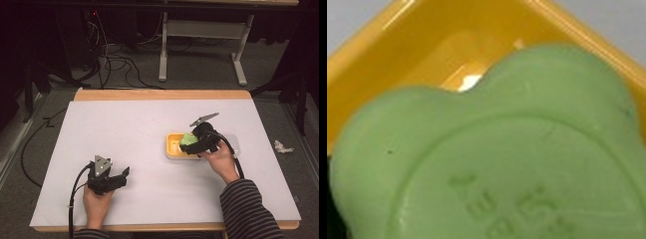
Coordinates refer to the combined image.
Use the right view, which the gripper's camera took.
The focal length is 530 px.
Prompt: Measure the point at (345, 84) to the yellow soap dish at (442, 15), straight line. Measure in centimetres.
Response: ~3.6 cm

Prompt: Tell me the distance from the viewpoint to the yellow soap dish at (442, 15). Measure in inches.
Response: Estimated at 6.3 in.

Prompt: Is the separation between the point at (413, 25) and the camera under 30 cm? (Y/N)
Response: Y

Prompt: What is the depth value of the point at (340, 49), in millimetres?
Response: It's about 146 mm away.

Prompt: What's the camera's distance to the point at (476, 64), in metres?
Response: The depth is 0.172 m.

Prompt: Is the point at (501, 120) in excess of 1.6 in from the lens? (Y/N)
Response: Y

